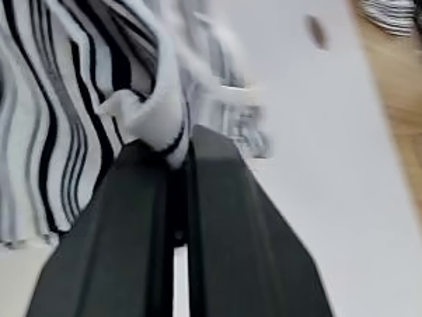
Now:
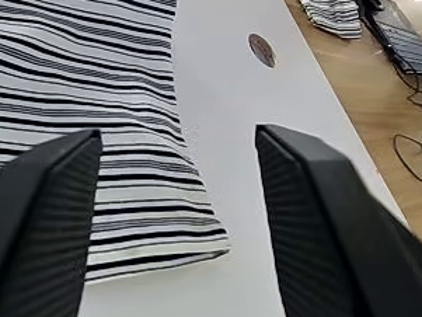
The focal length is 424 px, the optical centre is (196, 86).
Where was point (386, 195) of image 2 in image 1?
[400, 186]
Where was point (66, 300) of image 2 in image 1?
on the gripper
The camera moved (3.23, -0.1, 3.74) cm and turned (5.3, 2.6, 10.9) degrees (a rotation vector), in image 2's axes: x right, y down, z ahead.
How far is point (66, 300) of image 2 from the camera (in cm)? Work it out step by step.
Same point in image 1: it moves with the camera, so can't triangulate
Depth by eye ≈ 8.0 cm
